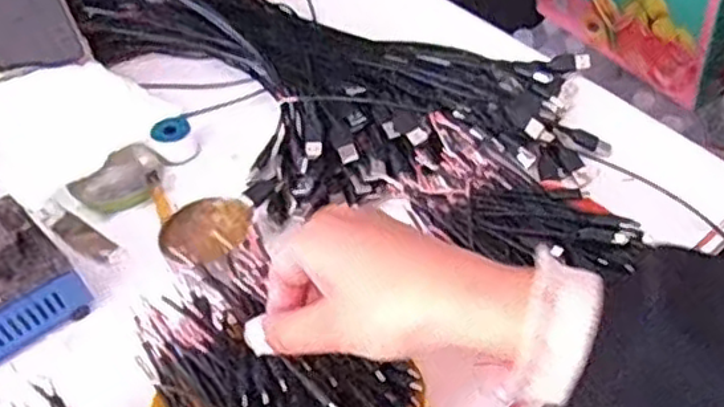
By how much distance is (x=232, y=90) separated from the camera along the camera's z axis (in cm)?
69.8

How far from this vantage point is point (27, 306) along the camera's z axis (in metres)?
0.53

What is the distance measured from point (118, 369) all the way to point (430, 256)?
0.26 metres

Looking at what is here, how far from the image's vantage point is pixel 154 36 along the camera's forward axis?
0.73 metres

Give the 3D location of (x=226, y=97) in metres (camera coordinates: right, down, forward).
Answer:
(-0.106, -0.087, 0.694)

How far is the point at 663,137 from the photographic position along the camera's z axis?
61.3 centimetres

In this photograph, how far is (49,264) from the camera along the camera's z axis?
545mm

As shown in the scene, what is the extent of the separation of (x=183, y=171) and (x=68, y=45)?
168 millimetres

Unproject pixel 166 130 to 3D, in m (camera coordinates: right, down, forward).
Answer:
(-0.144, -0.055, 0.654)

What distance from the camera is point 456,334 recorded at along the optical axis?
1.076ft

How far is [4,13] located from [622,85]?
764 millimetres

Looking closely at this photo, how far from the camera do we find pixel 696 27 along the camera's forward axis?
934 millimetres

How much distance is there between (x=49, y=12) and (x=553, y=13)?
2.331ft

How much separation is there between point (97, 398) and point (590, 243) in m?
0.31

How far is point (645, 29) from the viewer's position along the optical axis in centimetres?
101.5

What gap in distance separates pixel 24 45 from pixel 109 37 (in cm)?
6.3

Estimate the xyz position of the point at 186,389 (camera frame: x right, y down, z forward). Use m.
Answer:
(-0.093, 0.104, 0.459)

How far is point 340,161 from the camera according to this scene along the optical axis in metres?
0.59
